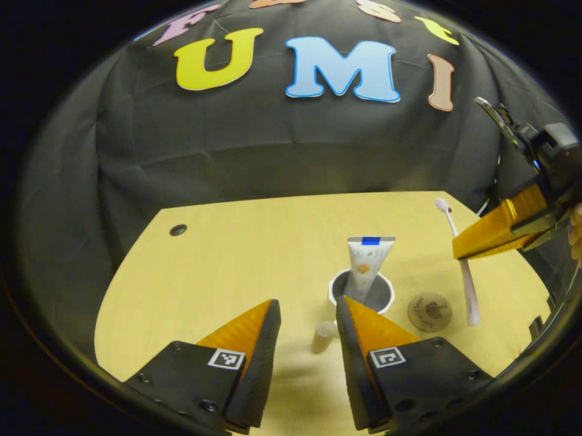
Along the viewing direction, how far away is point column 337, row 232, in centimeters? 49.6 centimeters.
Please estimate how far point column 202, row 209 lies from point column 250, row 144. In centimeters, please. 31.1 centimeters.
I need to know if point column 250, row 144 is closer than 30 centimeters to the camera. No.
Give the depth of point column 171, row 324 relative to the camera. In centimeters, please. 25.5 centimeters.
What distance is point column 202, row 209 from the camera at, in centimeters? 63.8 centimeters.
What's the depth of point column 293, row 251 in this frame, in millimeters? 438 millimeters.
